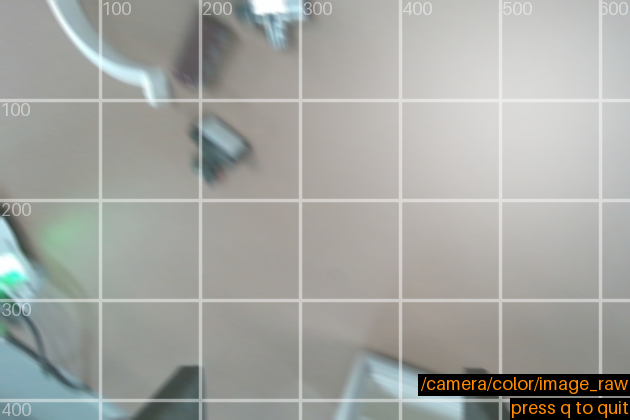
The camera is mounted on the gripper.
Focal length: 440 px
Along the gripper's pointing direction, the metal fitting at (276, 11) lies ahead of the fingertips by 20 cm.
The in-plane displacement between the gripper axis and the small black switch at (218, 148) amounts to 12 cm left and 11 cm up.
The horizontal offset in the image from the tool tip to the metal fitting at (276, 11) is 6 cm left.
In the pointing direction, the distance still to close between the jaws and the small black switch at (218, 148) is 25 cm.
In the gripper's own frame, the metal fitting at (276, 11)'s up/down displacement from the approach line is 21 cm up.
